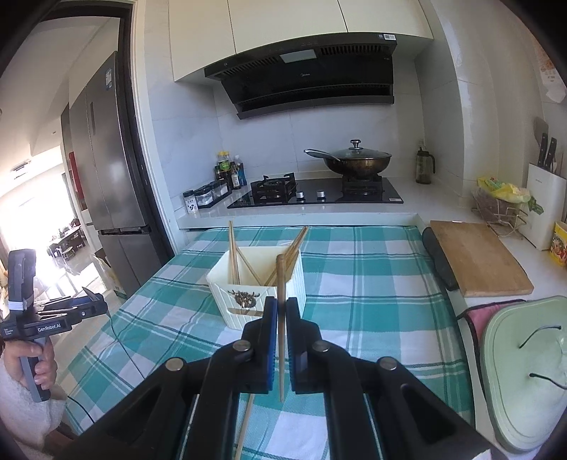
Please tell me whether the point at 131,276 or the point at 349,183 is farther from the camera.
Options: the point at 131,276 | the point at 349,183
the point at 131,276

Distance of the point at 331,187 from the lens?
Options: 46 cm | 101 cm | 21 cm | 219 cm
101 cm

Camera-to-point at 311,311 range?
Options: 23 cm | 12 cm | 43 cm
43 cm

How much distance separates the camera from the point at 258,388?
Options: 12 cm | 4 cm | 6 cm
6 cm

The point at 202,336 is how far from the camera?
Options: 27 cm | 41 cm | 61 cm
41 cm

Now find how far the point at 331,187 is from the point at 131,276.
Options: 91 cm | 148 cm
148 cm

